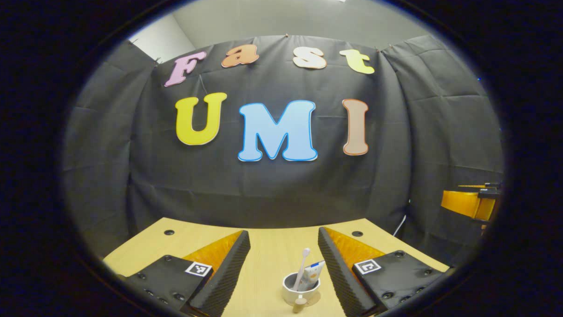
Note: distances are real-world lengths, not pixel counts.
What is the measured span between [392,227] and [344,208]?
0.437 metres

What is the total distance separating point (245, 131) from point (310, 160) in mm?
327

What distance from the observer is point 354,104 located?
0.629m

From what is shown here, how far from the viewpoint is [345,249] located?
79 millimetres

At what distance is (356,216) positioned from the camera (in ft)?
2.145

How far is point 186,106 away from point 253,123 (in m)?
0.394

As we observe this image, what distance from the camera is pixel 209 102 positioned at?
62.3 centimetres

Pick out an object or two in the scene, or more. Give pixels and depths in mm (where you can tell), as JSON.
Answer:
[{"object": "round tan coaster", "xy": [314, 300]}, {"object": "white toothbrush", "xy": [301, 270]}, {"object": "wooden desktop", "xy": [265, 245], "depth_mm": 528}]

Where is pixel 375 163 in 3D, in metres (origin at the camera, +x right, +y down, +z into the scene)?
(0.456, 0.024, 0.619)

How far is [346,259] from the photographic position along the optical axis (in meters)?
0.066

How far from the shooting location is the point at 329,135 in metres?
0.656

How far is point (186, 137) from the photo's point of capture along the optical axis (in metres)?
0.633

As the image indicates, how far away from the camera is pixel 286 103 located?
0.641 metres

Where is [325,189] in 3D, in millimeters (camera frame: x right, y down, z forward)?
(211, 168, 669)

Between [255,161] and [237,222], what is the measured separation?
0.371 meters
